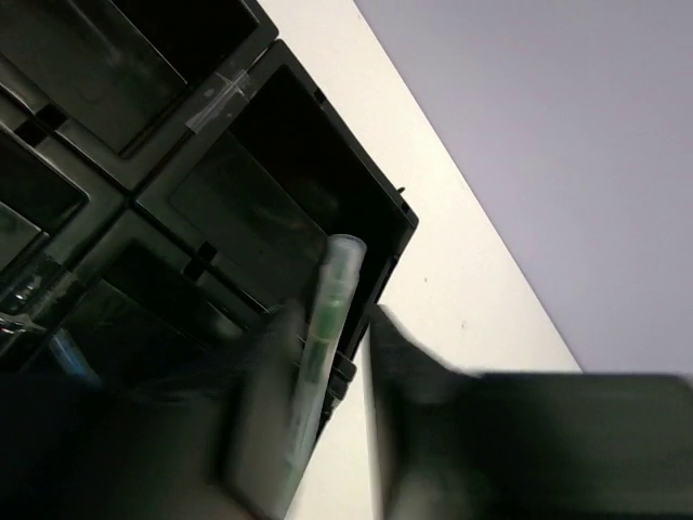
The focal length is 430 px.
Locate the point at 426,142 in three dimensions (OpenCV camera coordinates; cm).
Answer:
(8.2, -12.6, 43.9)

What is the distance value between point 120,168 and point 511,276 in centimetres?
50.1

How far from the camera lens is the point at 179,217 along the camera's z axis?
6.63 inches

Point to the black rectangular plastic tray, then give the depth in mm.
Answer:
[255,217], 288 mm

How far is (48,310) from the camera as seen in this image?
0.444 feet

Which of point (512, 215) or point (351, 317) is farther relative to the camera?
point (512, 215)

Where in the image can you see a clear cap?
(336, 271)

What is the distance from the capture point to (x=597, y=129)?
0.381 meters

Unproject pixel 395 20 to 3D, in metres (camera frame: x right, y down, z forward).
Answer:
(0.044, -0.218, 0.377)

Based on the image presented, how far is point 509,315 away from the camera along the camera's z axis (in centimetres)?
53.9

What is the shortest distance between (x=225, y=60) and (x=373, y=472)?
31.2 centimetres

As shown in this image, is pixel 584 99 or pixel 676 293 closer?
pixel 584 99

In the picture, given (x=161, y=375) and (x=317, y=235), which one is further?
(x=317, y=235)

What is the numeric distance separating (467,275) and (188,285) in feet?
1.182

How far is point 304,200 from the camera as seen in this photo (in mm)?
307

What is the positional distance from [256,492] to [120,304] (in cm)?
16.4

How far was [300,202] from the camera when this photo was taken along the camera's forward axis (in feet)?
1.017

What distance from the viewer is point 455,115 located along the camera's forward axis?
430 millimetres

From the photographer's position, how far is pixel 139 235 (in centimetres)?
15.7
